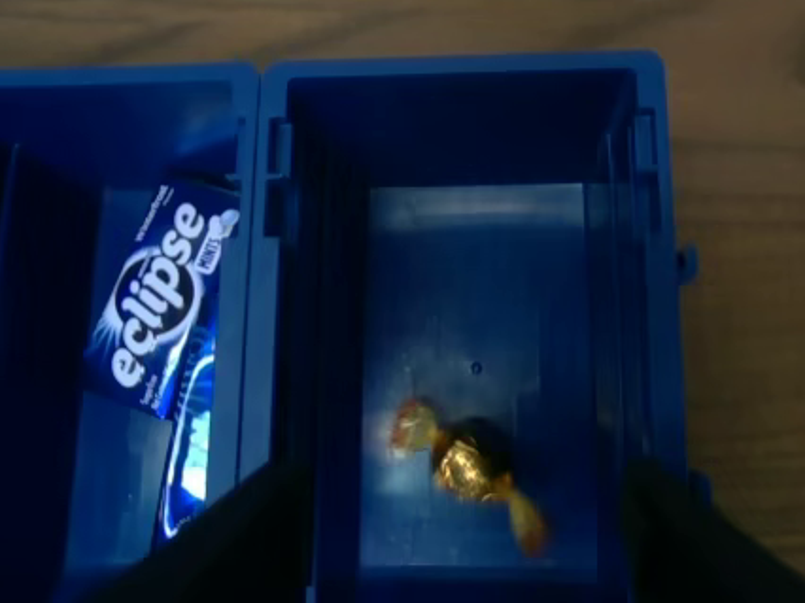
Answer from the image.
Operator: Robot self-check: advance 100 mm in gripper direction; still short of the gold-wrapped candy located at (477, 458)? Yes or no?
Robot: no
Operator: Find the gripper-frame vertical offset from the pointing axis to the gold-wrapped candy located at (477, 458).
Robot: 78 mm down
